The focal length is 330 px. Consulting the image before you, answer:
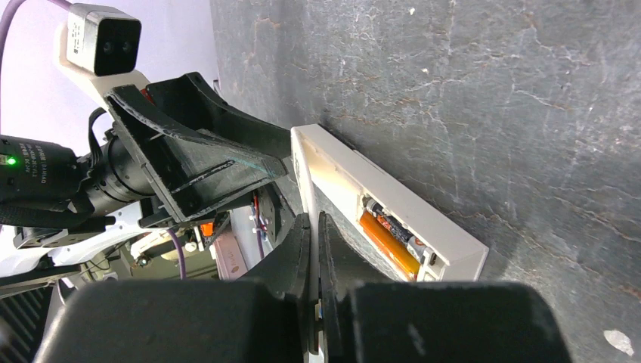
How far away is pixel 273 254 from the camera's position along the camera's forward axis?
9.6 centimetres

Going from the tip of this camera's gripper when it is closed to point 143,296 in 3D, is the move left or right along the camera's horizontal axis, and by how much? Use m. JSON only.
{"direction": "left", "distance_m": 0.016}

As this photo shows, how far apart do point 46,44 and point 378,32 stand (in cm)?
62.0

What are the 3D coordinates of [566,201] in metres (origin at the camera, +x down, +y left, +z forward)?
(0.006, -0.076, 0.099)

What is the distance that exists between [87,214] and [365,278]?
0.985 feet

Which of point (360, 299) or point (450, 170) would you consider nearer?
point (360, 299)

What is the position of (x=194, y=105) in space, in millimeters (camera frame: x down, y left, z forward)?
(-67, 109, 287)

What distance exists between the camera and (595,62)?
0.085m

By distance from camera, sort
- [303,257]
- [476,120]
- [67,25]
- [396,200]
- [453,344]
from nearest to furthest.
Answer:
[453,344]
[303,257]
[476,120]
[396,200]
[67,25]

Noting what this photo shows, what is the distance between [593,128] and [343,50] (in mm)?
140

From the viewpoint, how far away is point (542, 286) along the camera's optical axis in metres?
0.112

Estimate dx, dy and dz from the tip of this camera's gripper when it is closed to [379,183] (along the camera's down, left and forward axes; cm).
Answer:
(-1.7, -3.2, 1.7)

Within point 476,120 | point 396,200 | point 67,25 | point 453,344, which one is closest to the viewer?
point 453,344

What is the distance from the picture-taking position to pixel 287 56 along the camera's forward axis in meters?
0.281

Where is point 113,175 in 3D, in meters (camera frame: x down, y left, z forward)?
(-0.006, 0.168, 0.265)

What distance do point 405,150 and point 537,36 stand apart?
0.250 ft

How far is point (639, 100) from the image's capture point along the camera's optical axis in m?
0.079

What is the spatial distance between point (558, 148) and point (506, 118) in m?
0.020

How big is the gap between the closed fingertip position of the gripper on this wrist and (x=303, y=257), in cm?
5.7

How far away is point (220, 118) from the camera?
287mm

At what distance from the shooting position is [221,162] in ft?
0.742

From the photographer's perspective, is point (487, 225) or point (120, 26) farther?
point (120, 26)

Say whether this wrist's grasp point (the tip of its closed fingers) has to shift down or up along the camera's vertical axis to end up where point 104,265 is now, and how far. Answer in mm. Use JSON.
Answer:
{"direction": "down", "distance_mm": 185}

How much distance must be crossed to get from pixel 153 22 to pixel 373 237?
61.4 cm

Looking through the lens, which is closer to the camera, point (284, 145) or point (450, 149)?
point (450, 149)

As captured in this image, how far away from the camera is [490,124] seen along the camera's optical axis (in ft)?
0.386

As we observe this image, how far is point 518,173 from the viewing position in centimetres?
11.2
